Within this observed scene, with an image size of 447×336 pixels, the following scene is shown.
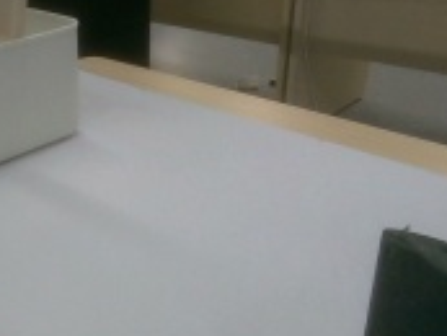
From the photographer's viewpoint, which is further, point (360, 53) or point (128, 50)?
point (360, 53)

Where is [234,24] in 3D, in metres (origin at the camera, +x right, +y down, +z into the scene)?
(0.023, -0.467, 1.937)

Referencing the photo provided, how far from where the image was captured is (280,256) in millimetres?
339

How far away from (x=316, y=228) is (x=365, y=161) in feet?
0.341

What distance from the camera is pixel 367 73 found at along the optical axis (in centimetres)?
237.1

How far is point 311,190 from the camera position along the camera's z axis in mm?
412

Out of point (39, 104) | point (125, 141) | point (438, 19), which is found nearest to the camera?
point (39, 104)

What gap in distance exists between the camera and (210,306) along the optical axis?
29.6 cm

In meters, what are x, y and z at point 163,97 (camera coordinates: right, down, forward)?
(-0.061, -0.071, 0.569)

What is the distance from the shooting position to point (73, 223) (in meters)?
0.358

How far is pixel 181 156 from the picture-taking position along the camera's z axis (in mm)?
453

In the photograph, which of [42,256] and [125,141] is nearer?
[42,256]

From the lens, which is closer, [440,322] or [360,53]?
[440,322]

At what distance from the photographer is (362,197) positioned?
1.329ft

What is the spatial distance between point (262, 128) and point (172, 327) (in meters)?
0.258

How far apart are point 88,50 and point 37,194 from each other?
1068mm

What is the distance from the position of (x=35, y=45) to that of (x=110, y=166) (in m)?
0.108

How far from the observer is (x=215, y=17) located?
6.438ft

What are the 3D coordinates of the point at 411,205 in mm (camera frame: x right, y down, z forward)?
(119, 26, 398)

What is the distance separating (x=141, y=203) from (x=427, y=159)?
0.782 feet

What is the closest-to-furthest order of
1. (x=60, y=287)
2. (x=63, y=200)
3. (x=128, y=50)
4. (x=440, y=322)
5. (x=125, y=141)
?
(x=440, y=322), (x=60, y=287), (x=63, y=200), (x=125, y=141), (x=128, y=50)

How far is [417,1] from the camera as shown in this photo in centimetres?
166.1

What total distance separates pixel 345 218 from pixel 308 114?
0.218 meters
